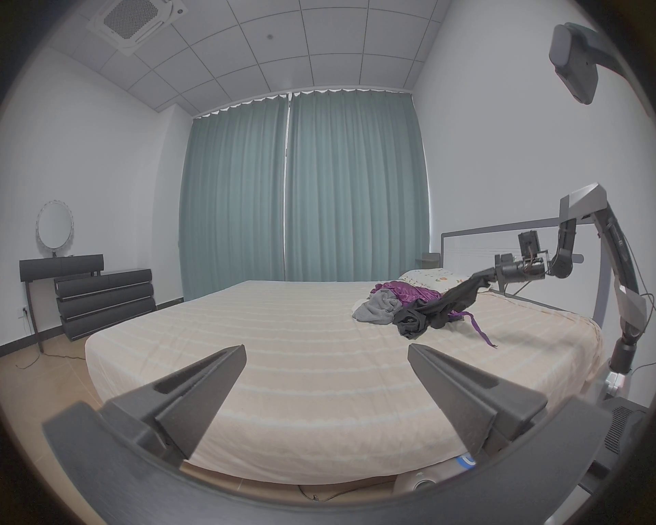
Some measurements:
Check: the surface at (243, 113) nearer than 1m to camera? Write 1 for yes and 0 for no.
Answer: 0
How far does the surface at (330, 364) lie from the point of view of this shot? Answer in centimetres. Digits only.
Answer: 42.4
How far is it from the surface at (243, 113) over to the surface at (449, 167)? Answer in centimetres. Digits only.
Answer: 270.0
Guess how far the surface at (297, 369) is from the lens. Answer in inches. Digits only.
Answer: 15.9
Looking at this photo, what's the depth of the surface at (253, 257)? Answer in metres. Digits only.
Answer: 2.031
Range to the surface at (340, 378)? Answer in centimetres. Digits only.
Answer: 36.9
